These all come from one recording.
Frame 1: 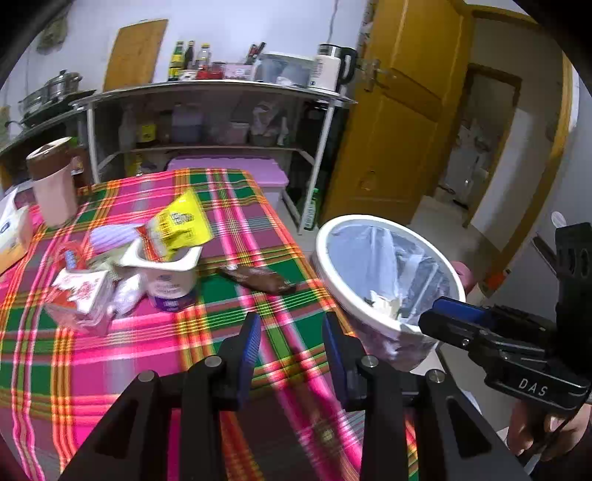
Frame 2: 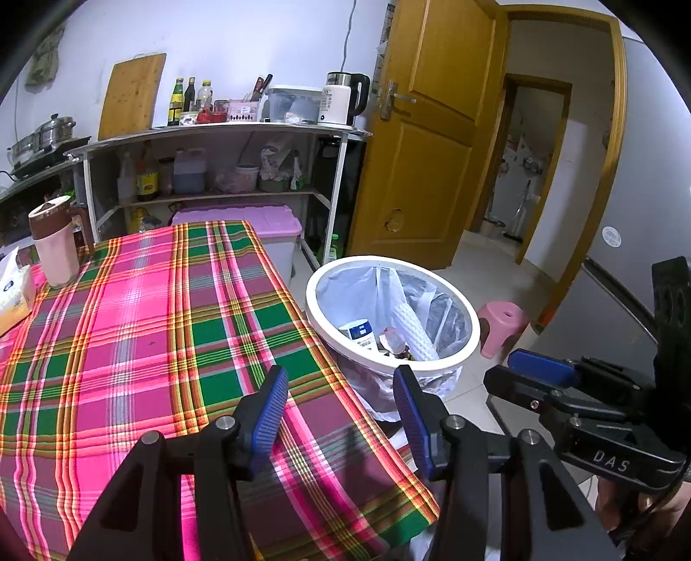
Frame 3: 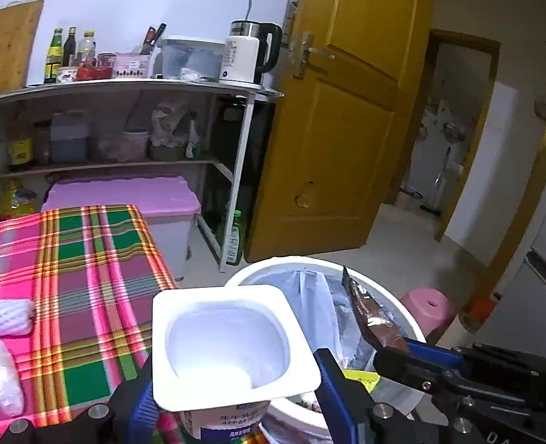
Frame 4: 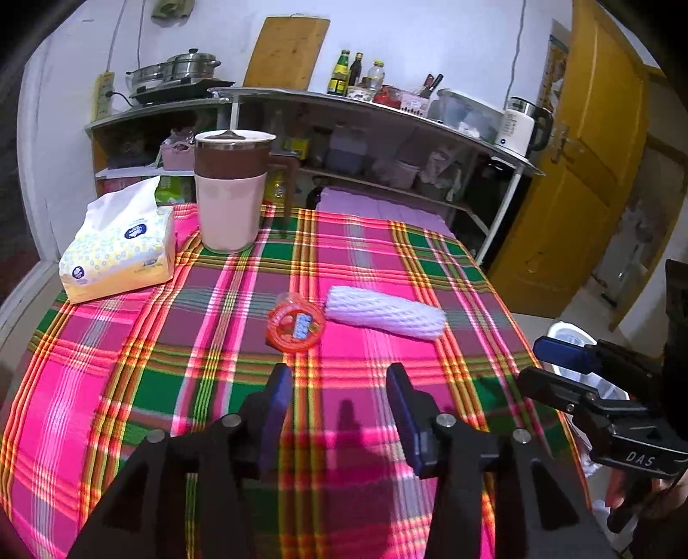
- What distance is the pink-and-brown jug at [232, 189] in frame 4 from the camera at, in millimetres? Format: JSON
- {"estimate_mm": 238}
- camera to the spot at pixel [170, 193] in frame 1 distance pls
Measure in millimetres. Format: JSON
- {"estimate_mm": 338}
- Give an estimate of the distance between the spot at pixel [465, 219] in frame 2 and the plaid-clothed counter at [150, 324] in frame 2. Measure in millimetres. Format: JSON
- {"estimate_mm": 1727}
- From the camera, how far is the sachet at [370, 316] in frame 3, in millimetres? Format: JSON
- {"estimate_mm": 172}
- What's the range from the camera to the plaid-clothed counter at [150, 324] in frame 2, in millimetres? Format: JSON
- {"estimate_mm": 248}
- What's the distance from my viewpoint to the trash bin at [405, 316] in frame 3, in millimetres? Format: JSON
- {"estimate_mm": 322}
